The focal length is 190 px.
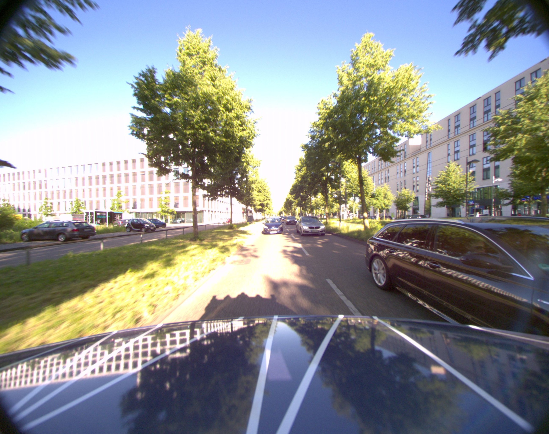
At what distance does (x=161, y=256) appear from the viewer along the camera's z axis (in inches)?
301

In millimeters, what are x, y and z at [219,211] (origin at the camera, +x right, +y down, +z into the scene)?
(-17195, -2268, 59435)

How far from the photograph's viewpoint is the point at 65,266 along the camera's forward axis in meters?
5.93

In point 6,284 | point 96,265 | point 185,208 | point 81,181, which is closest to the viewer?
point 6,284

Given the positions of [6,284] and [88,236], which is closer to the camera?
[6,284]

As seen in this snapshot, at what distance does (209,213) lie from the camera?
4895cm

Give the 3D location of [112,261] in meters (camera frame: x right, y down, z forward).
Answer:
(-5.66, 1.46, 6.68)

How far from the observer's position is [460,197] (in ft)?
96.1

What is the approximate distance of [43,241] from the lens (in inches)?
563

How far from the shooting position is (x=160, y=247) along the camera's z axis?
9717 mm

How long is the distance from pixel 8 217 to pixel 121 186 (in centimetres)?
3576

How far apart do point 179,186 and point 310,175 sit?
123 ft

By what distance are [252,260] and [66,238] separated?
49.4 feet

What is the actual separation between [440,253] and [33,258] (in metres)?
15.0

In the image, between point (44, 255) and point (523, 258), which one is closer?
point (523, 258)

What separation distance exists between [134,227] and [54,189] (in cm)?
6454

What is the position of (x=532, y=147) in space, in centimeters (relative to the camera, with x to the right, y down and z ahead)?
(1486, -413, 1116)

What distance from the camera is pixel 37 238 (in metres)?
13.7

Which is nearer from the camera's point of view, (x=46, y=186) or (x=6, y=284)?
(x=6, y=284)

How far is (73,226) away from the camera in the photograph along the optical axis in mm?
13858

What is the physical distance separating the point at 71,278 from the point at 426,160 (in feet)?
231

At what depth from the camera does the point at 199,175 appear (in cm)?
1291

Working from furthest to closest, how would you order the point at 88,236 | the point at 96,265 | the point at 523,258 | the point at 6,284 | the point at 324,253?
the point at 88,236
the point at 324,253
the point at 96,265
the point at 6,284
the point at 523,258
